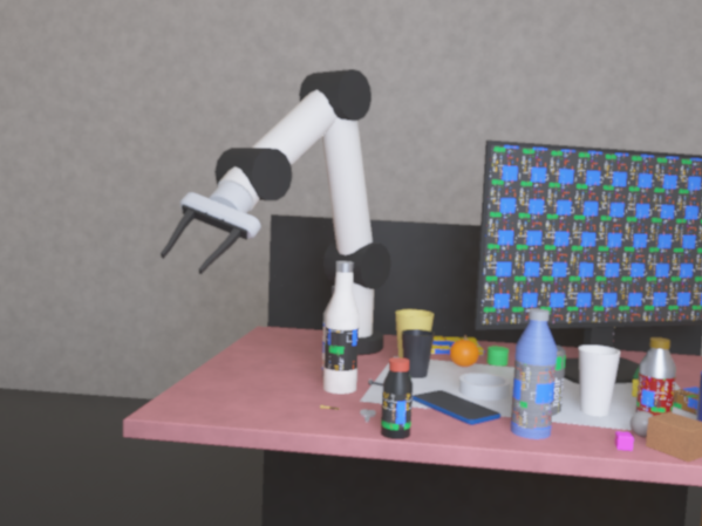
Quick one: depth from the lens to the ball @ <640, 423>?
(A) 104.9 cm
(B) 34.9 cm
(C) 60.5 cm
A
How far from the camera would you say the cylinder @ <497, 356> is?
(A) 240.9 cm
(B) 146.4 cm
B
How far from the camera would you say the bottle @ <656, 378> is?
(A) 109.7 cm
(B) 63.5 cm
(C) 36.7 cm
A
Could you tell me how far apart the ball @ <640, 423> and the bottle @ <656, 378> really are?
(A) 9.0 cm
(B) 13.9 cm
A
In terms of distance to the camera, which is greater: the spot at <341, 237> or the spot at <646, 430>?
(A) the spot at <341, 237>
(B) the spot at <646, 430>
A
